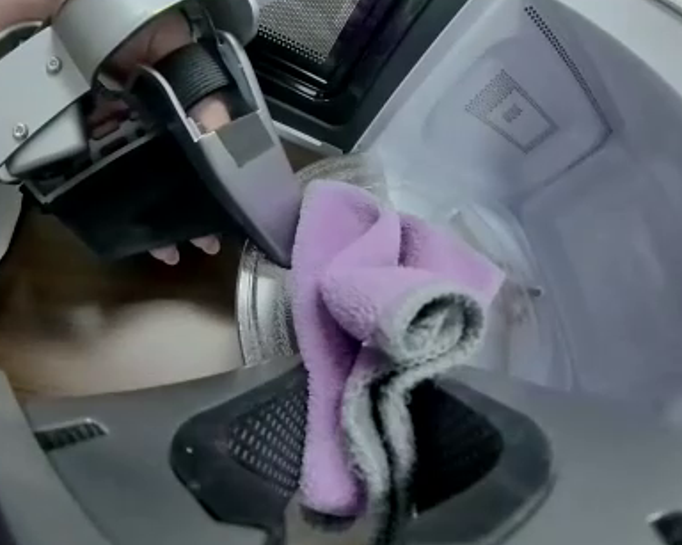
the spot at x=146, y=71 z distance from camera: 0.063 m
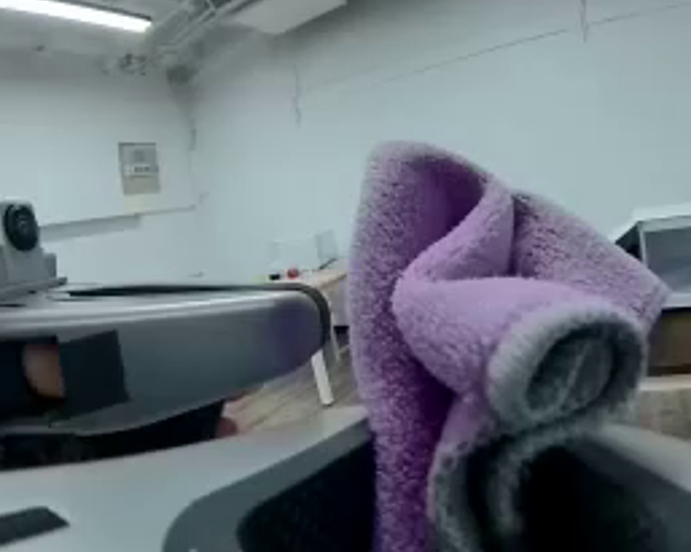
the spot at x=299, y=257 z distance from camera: 3.099 m
